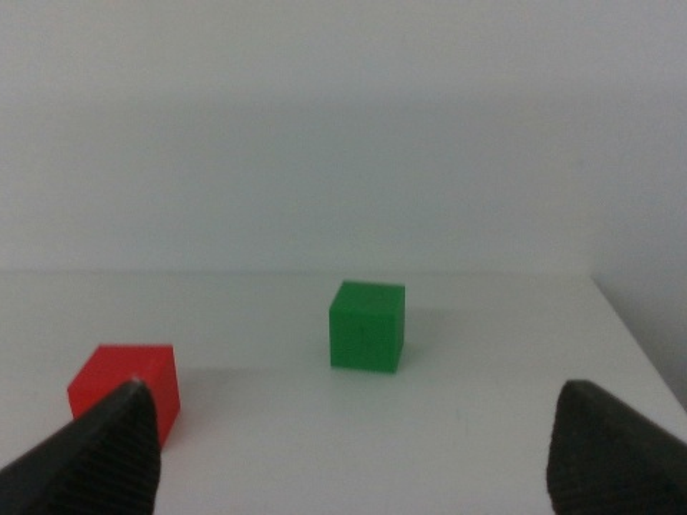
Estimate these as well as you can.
How far from the tips of my gripper is the red cube near (x=132, y=362)? In millimeters, please. Reply in plain English. Answer: Straight-line range from the fingertips to the red cube near (x=132, y=362): 325 millimetres.
How far does the hand need to go straight ahead to be even with the green cube near (x=368, y=325)? In millimeters, please. Use a full sentence. Answer: Along where the gripper points, the separation between its tips and the green cube near (x=368, y=325) is 329 millimetres.
With respect to the gripper, is the green cube near (x=368, y=325) located on the left or on the right? Use a full sentence. Answer: Aligning the TCP with the green cube near (x=368, y=325) requires a shift to the right.
